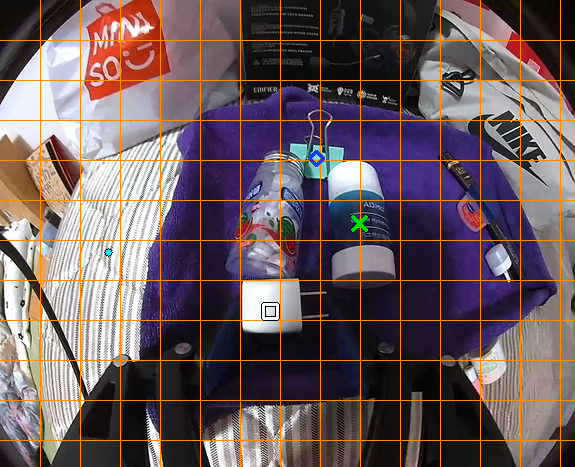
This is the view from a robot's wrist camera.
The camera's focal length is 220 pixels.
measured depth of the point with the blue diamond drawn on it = 156 mm.
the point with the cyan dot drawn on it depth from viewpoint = 143 mm.
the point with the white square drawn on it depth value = 100 mm.
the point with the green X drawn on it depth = 110 mm.
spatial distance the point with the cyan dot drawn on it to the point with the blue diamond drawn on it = 188 mm.
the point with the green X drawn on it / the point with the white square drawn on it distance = 63 mm.
